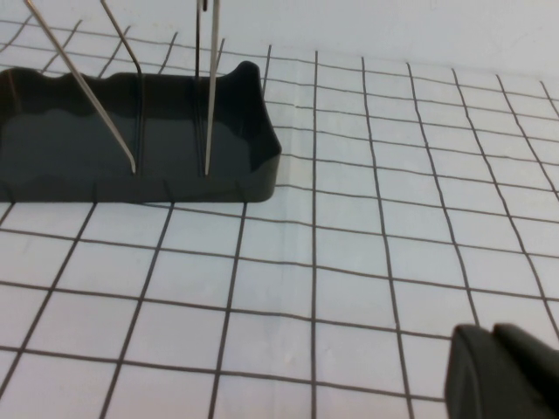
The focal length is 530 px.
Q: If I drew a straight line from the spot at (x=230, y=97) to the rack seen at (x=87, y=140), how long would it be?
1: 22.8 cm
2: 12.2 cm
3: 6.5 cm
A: 2
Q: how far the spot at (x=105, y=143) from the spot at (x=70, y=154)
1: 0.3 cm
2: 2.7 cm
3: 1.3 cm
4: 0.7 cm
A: 2
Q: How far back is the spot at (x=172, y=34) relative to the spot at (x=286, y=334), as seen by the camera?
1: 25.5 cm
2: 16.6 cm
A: 1
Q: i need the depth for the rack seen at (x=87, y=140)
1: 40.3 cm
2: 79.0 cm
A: 1
